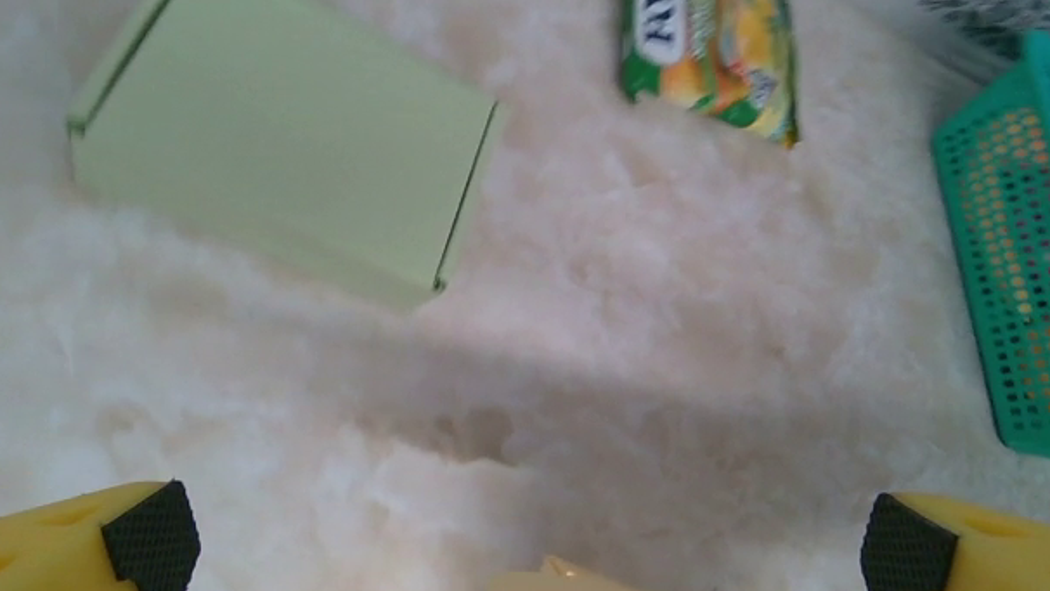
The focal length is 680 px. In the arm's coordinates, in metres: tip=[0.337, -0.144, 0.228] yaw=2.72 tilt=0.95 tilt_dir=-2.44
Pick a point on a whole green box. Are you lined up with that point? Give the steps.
Whole green box: pixel (283, 120)
Spot straight below the gripper: (247, 527)
Gap right in the picture ≈ -0.015 m, ignoring height (the point only appears right of the landing spot because of the viewpoint)
Gap up in the picture ≈ 0.154 m
Picture right, in the arm's axes = (cos(yaw), sin(yaw)) = (cos(2.72), sin(2.72)) = (-0.912, 0.409)
Picture up, in the arm's axes = (-sin(yaw), cos(yaw)) = (-0.409, -0.912)
Move = gap right * picture right + gap up * picture up = -0.015 * (-0.912, 0.409) + 0.154 * (-0.409, -0.912) = (-0.049, -0.147) m
New position = tip + move = (0.337, -0.144) + (-0.049, -0.147) = (0.288, -0.291) m
Length of the move = sqrt((-0.049)^2 + (-0.147)^2) = 0.155 m
Lined up (within 0.02 m)? 0.155 >= 0.02, so no
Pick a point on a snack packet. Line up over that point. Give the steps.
Snack packet: pixel (709, 7)
Spot straight below the gripper: (247, 527)
Gap right in the picture ≈ 0.237 m
Gap up in the picture ≈ 0.327 m
Picture right, in the arm's axes = (cos(yaw), sin(yaw)) = (cos(2.72), sin(2.72)) = (-0.912, 0.409)
Picture up, in the arm's axes = (-sin(yaw), cos(yaw)) = (-0.409, -0.912)
Move = gap right * picture right + gap up * picture up = 0.237 * (-0.912, 0.409) + 0.327 * (-0.409, -0.912) = (-0.350, -0.201) m
New position = tip + move = (0.337, -0.144) + (-0.350, -0.201) = (-0.013, -0.345) m
Length of the move = sqrt((-0.350)^2 + (-0.201)^2) = 0.404 m
Lined up to begin with (within 0.02 m)? 0.404 >= 0.02, so no
